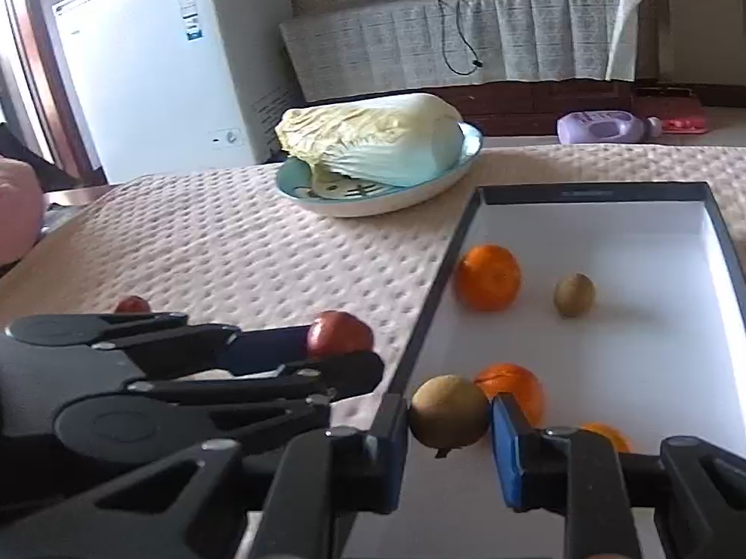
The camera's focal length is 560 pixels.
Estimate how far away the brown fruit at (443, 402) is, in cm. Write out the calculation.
Actual size ≈ 2.0 cm
Edge pixels: (433, 377), (463, 447)
Size in the image = √((463 − 433)² + (447 − 377)²) = 76 px
Depth = focal length × actual size / size in the image = 560 × 2.0 / 76 = 14.7 cm
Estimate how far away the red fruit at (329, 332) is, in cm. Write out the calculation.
Actual size ≈ 2.8 cm
Edge pixels: (307, 337), (368, 326)
Size in the image = √((368 − 307)² + (337 − 326)²) = 62 px
Depth = focal length × actual size / size in the image = 560 × 2.8 / 62 = 25.3 cm
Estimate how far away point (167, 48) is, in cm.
169.4
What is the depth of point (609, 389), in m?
0.28
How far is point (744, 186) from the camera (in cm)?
44.1
